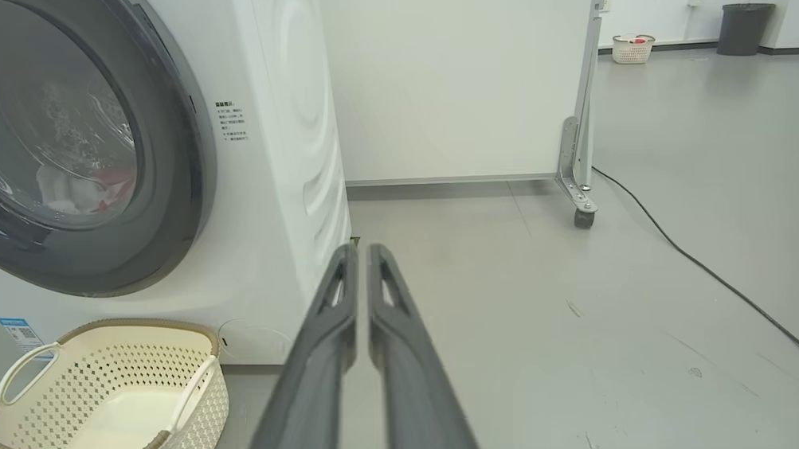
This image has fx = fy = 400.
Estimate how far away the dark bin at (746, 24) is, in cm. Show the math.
True span ≈ 28.1 cm
Endpoints: (742, 55), (749, 3)
Apparent span = √((749 − 742)² + (55 − 3)²) = 52 px
Depth = focal length × true span ÷ apparent span = 400 × 28.1 ÷ 52 = 216.2 cm
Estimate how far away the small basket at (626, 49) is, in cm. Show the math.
True span ≈ 24.1 cm
Endpoints: (612, 50), (651, 48)
Apparent span = √((651 − 612)² + (50 − 48)²) = 39 px
Depth = focal length × true span ÷ apparent span = 400 × 24.1 ÷ 39 = 247.2 cm
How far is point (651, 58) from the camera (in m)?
2.514
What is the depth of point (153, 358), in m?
0.676
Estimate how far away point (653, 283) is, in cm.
80.3
